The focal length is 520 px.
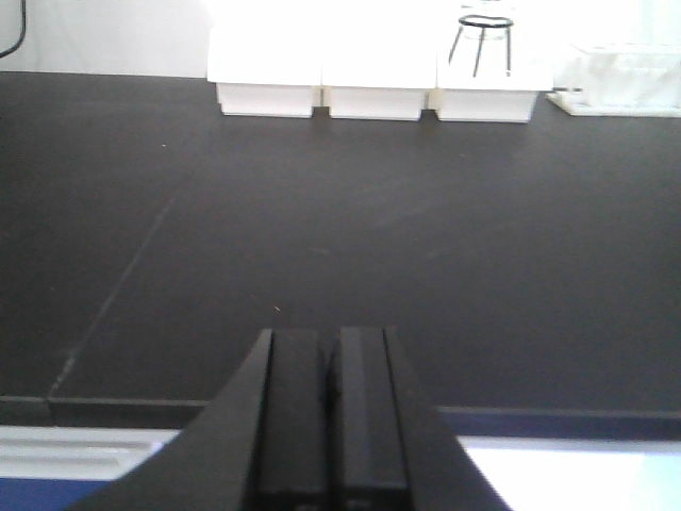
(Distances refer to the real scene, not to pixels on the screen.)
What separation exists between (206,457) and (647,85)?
92.5 centimetres

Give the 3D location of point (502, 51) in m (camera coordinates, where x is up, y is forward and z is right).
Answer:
(0.276, 0.793, 0.268)

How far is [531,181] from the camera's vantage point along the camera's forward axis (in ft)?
1.91

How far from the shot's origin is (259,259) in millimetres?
434

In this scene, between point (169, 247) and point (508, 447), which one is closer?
point (508, 447)

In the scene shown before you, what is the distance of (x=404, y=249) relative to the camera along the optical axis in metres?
0.45

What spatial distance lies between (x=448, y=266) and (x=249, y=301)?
16.5 centimetres

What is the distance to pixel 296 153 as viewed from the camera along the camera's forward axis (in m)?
0.64

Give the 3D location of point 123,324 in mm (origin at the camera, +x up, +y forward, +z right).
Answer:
(-62, 362, -139)

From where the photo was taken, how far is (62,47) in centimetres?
91.3

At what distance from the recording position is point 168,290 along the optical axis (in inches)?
15.63

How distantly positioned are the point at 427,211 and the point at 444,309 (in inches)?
6.10

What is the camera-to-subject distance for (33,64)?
0.93m

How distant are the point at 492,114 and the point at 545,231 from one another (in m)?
0.32

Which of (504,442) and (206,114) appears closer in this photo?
(504,442)

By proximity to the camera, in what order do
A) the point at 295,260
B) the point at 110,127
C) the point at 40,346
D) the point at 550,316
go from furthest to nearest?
the point at 110,127 > the point at 295,260 > the point at 550,316 > the point at 40,346

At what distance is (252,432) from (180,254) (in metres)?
0.38

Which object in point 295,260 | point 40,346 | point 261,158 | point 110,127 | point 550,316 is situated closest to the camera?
point 40,346

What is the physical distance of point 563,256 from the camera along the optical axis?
448mm

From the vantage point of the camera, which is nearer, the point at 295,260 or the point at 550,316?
the point at 550,316

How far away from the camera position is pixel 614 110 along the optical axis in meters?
0.79

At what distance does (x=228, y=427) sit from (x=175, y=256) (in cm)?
37.3

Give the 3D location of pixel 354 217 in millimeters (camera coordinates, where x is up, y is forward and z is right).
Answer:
(16, 501, 28)
